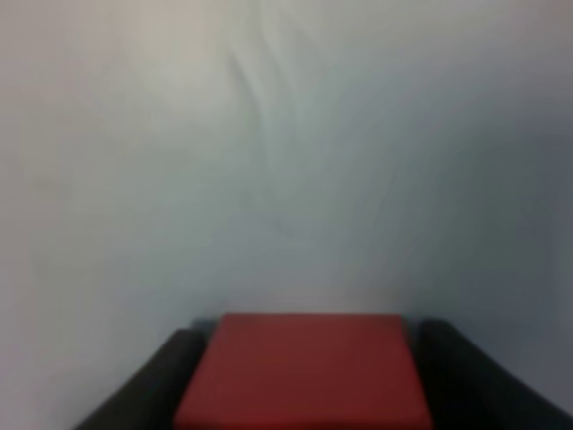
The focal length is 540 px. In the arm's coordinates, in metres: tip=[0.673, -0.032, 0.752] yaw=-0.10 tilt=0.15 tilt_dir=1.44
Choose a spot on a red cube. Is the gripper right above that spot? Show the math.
Red cube: pixel (304, 363)
Going straight down, the gripper lands at: (305, 356)
Error right in the picture ≈ -0.002 m
Error up in the picture ≈ 0.006 m
Picture right, in the arm's axes = (cos(yaw), sin(yaw)) = (cos(-0.10), sin(-0.10)) = (0.995, -0.100)
Picture up, in the arm's axes = (-sin(yaw), cos(yaw)) = (0.100, 0.995)
Move = error right * picture right + error up * picture up = -0.002 * (0.995, -0.100) + 0.006 * (0.100, 0.995) = (-0.001, 0.006) m
Target = tip + move = (0.673, -0.032) + (-0.001, 0.006) = (0.672, -0.026) m
Length of the move = sqrt((-0.001)^2 + 0.006^2) = 0.006 m
Lined up (within 0.02 m)? 0.006 < 0.02, so yes
